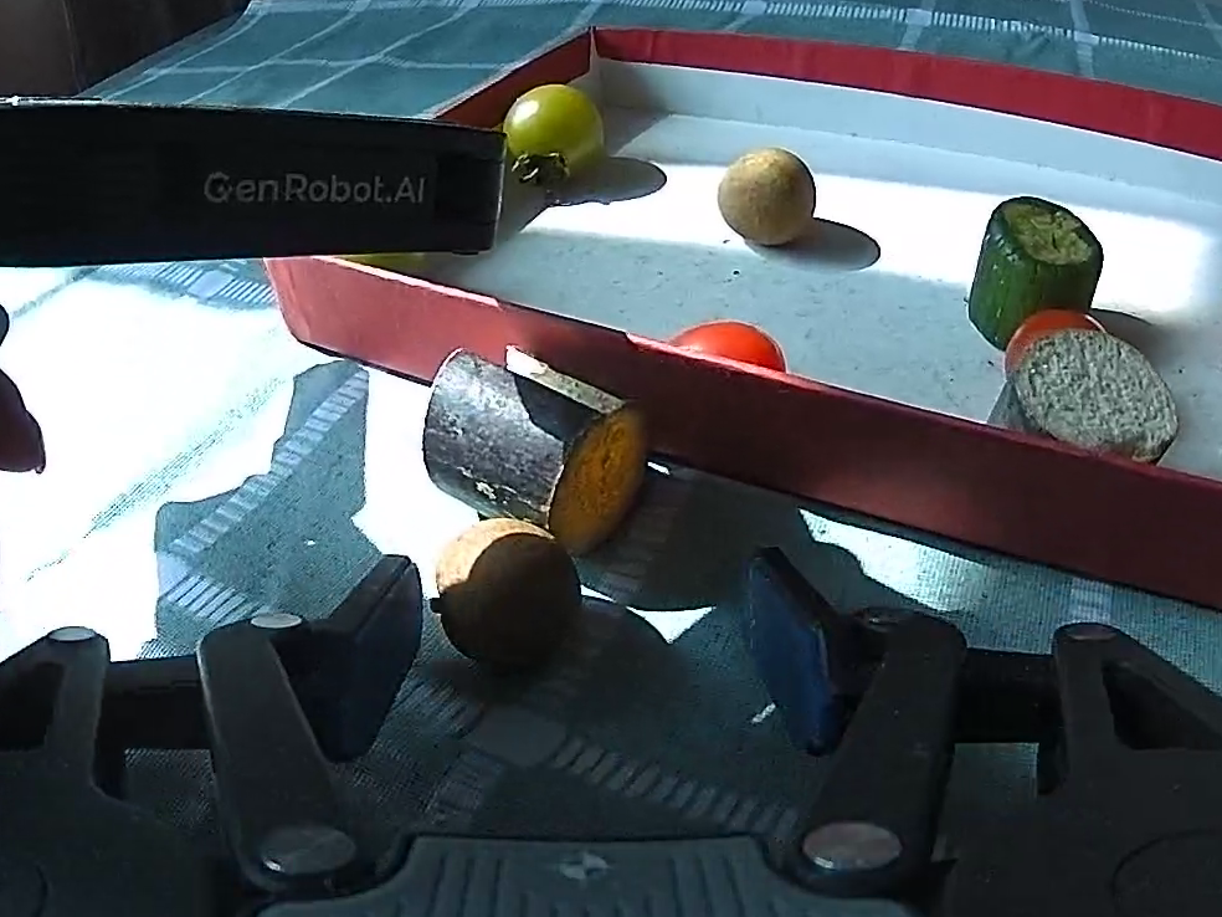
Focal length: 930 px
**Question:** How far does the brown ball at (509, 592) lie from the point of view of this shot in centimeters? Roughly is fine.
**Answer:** 15 centimetres.

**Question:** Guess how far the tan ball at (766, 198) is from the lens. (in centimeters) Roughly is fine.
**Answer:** 26 centimetres.

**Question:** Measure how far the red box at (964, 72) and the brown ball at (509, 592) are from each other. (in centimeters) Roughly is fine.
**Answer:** 25 centimetres.

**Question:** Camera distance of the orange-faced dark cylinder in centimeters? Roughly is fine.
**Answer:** 17 centimetres.

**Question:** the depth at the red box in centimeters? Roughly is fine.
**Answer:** 30 centimetres.

